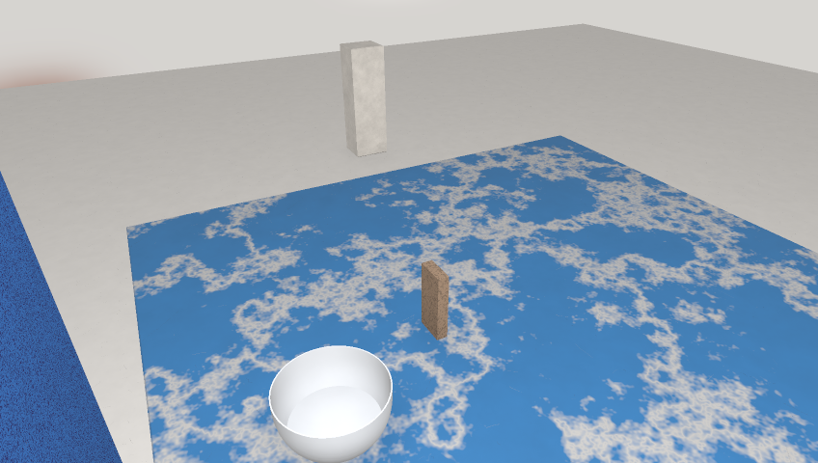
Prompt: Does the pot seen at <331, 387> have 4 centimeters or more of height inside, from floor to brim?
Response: Yes.

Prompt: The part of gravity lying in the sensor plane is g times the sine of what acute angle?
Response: About 60 deg.

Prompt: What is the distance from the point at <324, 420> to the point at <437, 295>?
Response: About 20 centimeters.

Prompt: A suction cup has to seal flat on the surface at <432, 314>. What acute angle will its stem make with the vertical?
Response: About 90 deg.

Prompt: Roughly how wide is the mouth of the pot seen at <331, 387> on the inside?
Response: About 13 centimeters.

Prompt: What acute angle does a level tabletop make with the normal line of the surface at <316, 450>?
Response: About 6 deg.

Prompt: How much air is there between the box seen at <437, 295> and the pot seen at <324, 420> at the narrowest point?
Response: About 11 centimeters.

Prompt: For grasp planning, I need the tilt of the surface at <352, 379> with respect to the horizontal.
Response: About 66 deg.

